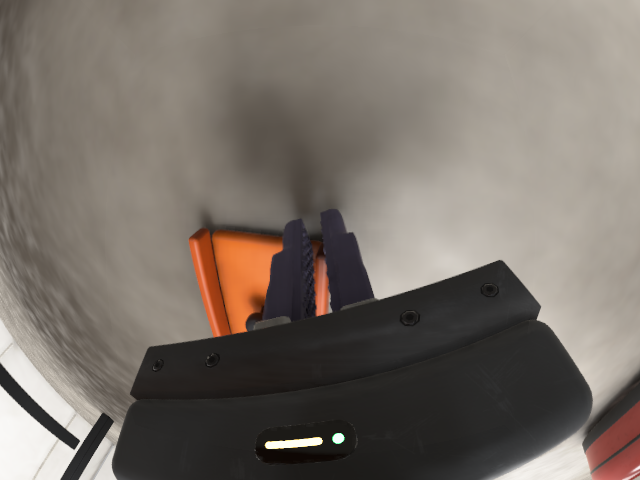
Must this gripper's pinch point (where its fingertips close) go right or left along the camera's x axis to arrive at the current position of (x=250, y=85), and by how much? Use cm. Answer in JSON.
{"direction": "left", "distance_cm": 3.8}

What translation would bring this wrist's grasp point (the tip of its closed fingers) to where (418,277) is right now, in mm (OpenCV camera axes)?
(68, 31, 22)

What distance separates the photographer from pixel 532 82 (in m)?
0.103

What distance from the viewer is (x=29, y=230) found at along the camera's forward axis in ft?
0.864

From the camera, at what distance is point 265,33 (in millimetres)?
120

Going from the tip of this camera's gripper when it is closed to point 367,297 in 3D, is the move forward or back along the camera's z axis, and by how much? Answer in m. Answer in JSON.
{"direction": "back", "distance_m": 0.069}

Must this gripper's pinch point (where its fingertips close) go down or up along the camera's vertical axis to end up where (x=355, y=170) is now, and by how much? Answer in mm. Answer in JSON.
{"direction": "up", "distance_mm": 33}

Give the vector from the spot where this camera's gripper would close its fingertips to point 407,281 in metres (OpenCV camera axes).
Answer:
(0.061, 0.034, 0.025)

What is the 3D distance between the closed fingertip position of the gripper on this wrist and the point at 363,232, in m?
0.032

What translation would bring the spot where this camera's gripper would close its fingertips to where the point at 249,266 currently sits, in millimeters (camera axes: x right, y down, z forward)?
(-45, 24, 27)

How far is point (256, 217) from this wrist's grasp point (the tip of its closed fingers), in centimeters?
4.6

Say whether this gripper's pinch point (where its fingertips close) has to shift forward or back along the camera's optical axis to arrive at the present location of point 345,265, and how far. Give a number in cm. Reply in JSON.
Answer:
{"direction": "back", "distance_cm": 5.2}

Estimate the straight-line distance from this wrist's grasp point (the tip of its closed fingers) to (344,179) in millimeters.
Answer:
33

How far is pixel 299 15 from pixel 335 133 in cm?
7.2

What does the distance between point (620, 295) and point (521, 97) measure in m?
0.224

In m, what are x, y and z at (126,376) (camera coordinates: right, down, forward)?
(-0.378, 0.267, 0.394)

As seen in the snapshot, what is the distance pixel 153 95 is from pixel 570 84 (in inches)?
10.59

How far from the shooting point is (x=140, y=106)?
150 mm

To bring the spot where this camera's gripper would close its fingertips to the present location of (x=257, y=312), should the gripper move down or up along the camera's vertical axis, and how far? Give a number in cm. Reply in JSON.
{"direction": "down", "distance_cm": 5.5}

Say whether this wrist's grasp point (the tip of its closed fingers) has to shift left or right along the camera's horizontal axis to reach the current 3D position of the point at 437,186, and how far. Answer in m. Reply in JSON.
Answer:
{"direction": "right", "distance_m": 0.069}
